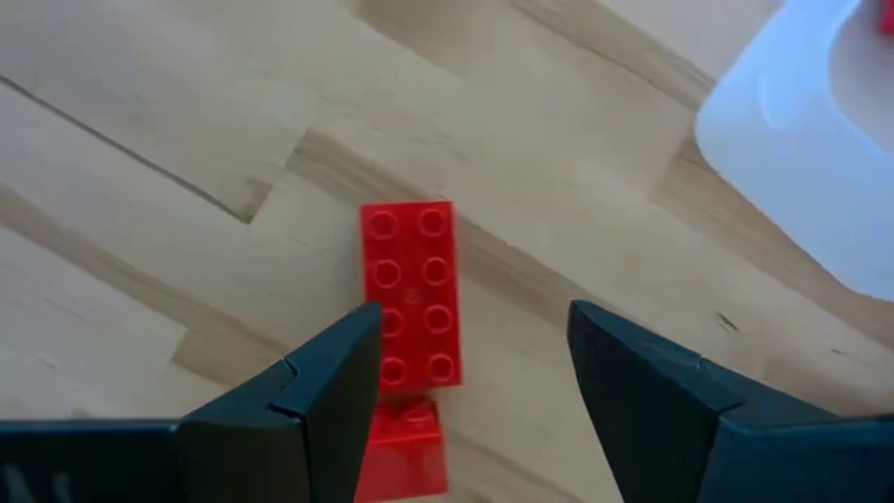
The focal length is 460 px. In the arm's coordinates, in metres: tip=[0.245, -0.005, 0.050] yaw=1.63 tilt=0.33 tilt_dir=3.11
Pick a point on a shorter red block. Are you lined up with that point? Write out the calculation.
Shorter red block: at (405, 467)
Going straight down, the gripper lands at: (467, 292)
Gap right in the image ≈ -0.022 m
Gap up in the image ≈ -0.051 m
Image right, in the arm's axes = (cos(yaw), sin(yaw)) = (cos(1.63), sin(1.63)) = (-0.059, 0.998)
Image up, in the arm's axes = (-sin(yaw), cos(yaw)) = (-0.998, -0.059)
Move = gap right × image right + gap up × image up = -0.022 × (-0.059, 0.998) + (-0.051) × (-0.998, -0.059) = (0.052, -0.019) m
New position = tip + move = (0.245, -0.005) + (0.052, -0.019) = (0.297, -0.024) m
Length of the move = √(0.052² + (-0.019)²) = 0.055 m
Lined up (within 0.02 m)? 0.055 ≥ 0.02, so no
